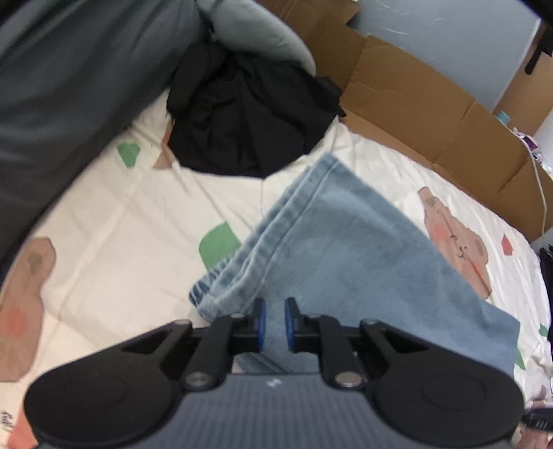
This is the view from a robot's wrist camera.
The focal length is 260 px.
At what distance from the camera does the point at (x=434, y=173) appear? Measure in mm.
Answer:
497 mm
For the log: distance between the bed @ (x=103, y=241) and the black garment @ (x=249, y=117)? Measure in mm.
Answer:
244 mm
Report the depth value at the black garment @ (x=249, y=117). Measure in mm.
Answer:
319 mm
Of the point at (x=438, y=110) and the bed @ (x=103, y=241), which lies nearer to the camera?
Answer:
The bed @ (x=103, y=241)
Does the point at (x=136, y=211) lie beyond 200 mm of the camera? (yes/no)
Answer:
Yes
